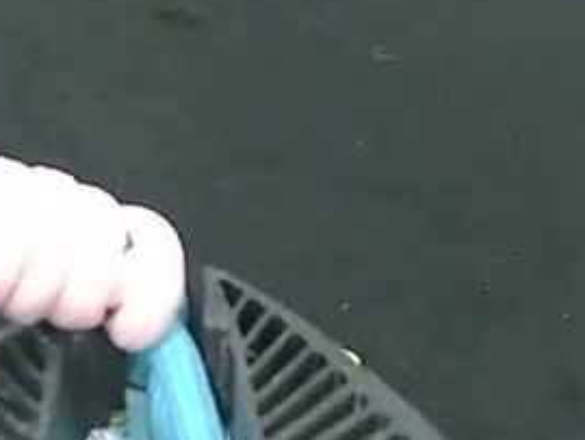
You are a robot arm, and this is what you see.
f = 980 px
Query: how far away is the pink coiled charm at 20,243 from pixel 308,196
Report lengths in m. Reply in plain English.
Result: That's roughly 0.195 meters.
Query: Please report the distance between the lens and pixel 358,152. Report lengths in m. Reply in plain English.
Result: Depth: 0.314 meters.
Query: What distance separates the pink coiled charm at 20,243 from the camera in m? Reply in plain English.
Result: Around 0.110 meters.
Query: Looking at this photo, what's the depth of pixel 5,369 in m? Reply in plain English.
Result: It's roughly 0.106 meters from the lens.
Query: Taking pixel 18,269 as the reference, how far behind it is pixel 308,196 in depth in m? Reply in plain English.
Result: It's 0.191 meters farther away.
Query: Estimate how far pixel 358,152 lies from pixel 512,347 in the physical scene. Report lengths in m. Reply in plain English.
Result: Best guess: 0.076 meters.
